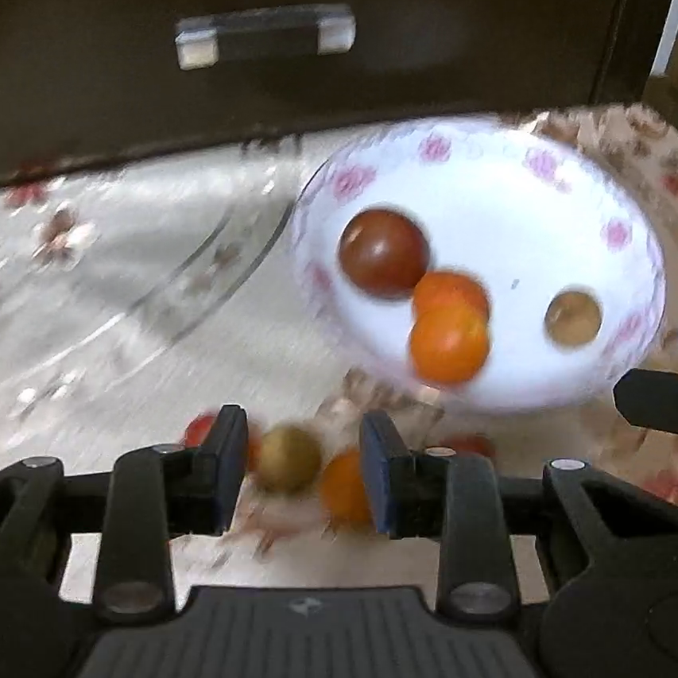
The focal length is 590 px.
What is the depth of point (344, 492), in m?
0.202
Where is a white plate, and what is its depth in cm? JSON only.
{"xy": [563, 202], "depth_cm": 29.8}
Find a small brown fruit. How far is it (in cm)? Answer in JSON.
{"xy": [573, 319], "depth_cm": 23.8}
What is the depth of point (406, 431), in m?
0.238
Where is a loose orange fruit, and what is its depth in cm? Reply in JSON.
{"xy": [344, 488], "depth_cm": 20.2}
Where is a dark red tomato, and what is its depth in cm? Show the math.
Position in the image: (384, 253)
Edges: (345, 229), (421, 278)
Apparent size = sqrt((421 - 345)**2 + (278 - 229)**2) = 90 px
Real size ~ 3.9 cm
Distance = focal length * real size / apparent size = 590 * 3.9 / 90 = 25.6 cm
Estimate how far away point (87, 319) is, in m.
0.273
